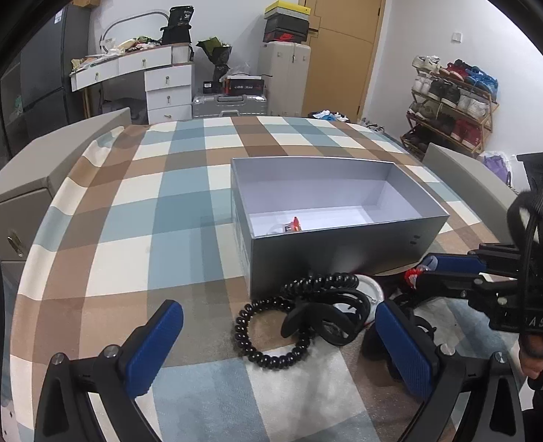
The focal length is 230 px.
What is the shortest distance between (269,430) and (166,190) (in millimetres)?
259

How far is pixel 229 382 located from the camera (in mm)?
109

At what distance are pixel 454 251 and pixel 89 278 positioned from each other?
0.402m

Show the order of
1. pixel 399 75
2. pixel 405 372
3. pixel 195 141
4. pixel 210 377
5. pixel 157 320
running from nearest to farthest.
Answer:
pixel 405 372 → pixel 157 320 → pixel 210 377 → pixel 195 141 → pixel 399 75

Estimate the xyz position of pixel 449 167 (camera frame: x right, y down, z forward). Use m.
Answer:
(0.421, -0.138, 0.404)

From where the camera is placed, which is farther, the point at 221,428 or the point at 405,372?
the point at 221,428

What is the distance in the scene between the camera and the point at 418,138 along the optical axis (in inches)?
54.57

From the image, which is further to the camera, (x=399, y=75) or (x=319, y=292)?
(x=399, y=75)

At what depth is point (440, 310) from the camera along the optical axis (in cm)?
15.4

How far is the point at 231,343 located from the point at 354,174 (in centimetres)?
19.7

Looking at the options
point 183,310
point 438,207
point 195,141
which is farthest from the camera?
point 195,141

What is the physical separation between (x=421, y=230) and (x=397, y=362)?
0.125 meters

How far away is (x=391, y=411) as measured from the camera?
0.303 feet

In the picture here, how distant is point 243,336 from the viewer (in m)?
0.129

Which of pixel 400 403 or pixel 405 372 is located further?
pixel 400 403

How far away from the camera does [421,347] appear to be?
0.194ft

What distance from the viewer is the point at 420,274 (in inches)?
5.26

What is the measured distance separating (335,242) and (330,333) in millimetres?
56

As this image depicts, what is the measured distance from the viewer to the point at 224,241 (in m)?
0.198

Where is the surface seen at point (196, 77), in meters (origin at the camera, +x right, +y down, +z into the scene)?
(-0.648, -1.237, 1.580)

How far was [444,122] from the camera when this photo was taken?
1.114m

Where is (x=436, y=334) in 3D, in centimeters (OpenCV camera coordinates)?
(14.0, 9.4, 13.6)

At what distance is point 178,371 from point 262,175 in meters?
0.169
